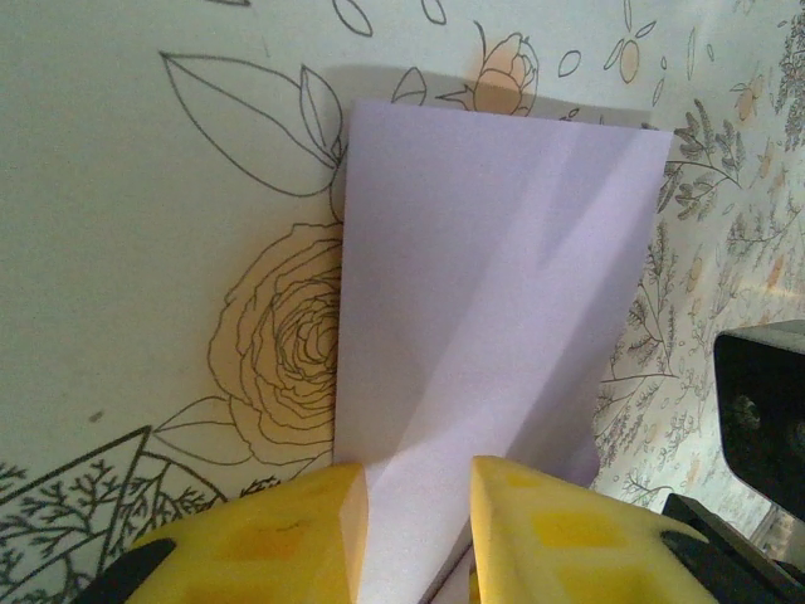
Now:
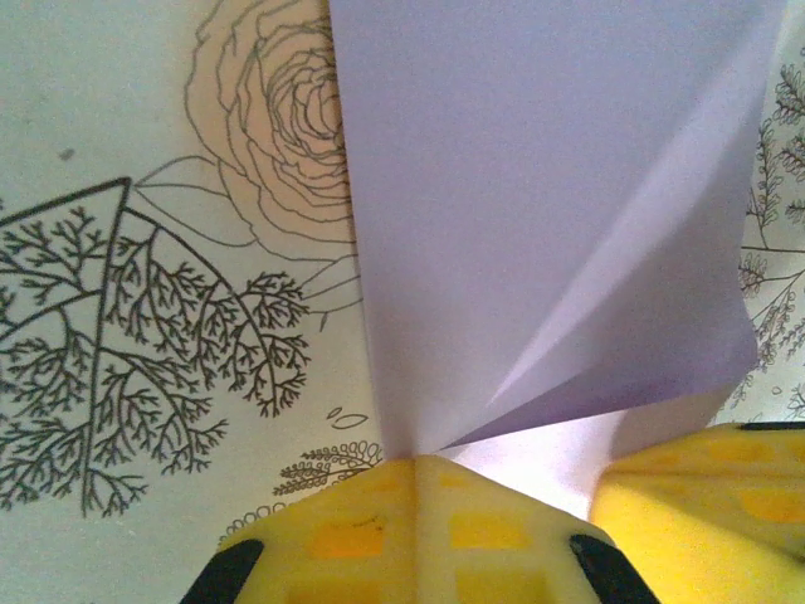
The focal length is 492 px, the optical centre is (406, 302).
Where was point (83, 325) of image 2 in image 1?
[85, 565]
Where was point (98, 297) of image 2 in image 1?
[104, 536]
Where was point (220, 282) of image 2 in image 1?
[218, 497]
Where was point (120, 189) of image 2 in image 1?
[140, 437]
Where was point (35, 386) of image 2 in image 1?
out of view
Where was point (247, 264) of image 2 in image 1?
[242, 477]
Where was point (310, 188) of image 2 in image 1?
[301, 404]
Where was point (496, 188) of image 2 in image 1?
[440, 375]
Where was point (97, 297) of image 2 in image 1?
[103, 536]
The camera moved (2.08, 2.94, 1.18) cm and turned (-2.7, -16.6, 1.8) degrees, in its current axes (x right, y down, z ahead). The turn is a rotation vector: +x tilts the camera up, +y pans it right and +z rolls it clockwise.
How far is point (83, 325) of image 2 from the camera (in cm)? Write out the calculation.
In image 1: (85, 565)
Lens distortion: small
With the camera's turn undone = (85, 565) rotated by (2.7, 16.6, -1.8) degrees = (271, 512)
Shift in x = 271 - 83 = 188 px
Pixels from centre = 271 - 406 = -135 px
Depth = (focal length · move right - pixels from centre · move ahead) / shift = (492 · 2.08 - (-135) · 1.18) / 188 = (1023.36 - (-159.3)) / 188 = 1182.66 / 188 = 6.3 cm
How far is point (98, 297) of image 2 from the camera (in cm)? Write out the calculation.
In image 1: (104, 536)
Lens distortion: small
With the camera's turn undone = (104, 536) rotated by (2.7, 16.6, -1.8) degrees = (284, 489)
Shift in y = 489 - 297 = 192 px
Pixels from centre = 489 - 302 = 187 px
Depth = (focal length · move down - pixels from centre · move ahead) / shift = (492 · 2.94 - 187 · 1.18) / 192 = (1446.48 - 220.66) / 192 = 1225.82 / 192 = 6.4 cm
